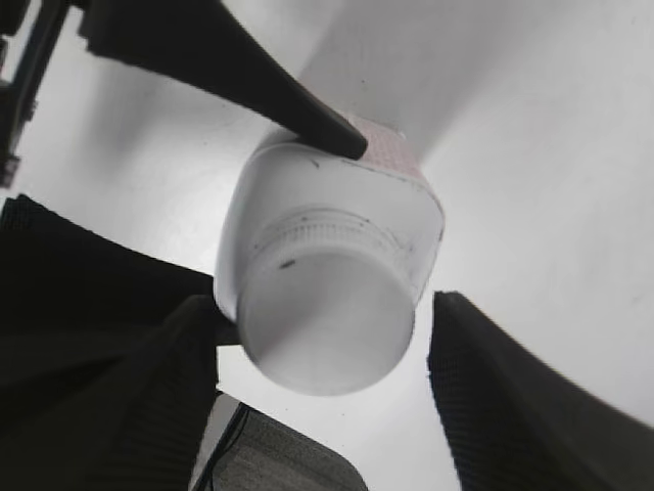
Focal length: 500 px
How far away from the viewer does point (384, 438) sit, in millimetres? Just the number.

282

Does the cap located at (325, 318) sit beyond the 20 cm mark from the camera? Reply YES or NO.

NO

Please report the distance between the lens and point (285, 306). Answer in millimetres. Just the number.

104

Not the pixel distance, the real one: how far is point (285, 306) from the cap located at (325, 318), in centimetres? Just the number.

0.9

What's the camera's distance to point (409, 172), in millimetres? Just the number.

135

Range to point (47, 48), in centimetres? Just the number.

9.6

